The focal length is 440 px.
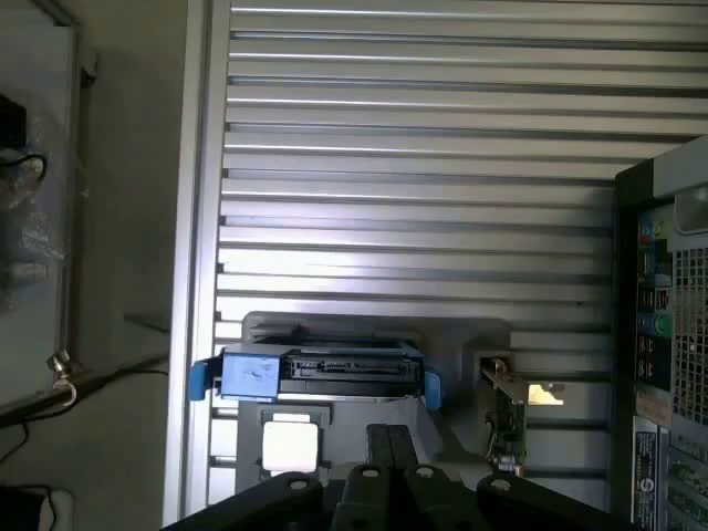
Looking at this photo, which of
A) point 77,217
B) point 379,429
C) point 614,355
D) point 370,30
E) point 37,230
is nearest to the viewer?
point 379,429

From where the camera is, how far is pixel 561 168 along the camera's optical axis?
35.5 centimetres

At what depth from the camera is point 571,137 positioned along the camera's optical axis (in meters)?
0.356

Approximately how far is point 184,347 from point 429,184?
242 millimetres

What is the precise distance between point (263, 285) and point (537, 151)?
25.1 centimetres

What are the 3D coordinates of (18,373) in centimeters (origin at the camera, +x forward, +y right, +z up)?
(106.3, -82.7, -25.4)

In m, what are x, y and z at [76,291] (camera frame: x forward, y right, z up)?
(1.163, -0.744, -0.056)

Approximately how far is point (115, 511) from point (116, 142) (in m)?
1.003

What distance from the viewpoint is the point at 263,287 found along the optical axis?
0.359 meters

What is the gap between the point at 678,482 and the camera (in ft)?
1.006

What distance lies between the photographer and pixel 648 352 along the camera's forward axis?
0.317 metres

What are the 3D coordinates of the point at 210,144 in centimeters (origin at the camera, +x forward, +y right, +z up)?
(36.4, -11.9, 10.6)

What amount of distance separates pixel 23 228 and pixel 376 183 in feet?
3.541

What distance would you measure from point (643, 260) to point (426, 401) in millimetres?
238

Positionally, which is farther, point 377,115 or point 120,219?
point 120,219

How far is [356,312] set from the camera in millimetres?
355

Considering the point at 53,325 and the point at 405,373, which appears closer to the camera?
the point at 405,373

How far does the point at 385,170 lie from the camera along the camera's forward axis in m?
0.359

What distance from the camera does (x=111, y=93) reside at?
47.22 inches

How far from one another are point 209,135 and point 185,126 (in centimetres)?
2.2

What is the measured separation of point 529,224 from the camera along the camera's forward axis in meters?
0.354

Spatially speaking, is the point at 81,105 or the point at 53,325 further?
the point at 81,105

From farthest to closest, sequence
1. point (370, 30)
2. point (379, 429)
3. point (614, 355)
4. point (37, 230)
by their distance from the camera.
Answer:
point (37, 230) > point (370, 30) > point (614, 355) > point (379, 429)
